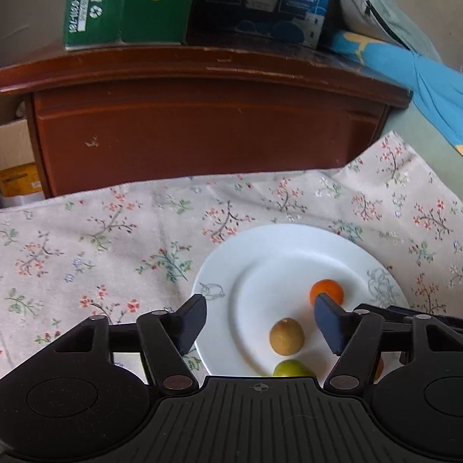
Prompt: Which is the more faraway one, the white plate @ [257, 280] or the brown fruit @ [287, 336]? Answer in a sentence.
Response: In terms of distance to the camera, between the white plate @ [257, 280] and the brown fruit @ [287, 336] the larger belongs to the white plate.

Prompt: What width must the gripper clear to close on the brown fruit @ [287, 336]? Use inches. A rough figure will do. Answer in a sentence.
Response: The width across the brown fruit @ [287, 336] works out to 1 inch.

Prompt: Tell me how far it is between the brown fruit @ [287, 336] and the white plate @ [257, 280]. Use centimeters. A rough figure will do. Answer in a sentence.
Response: The segment joining the brown fruit @ [287, 336] and the white plate @ [257, 280] has a length of 7 centimeters.

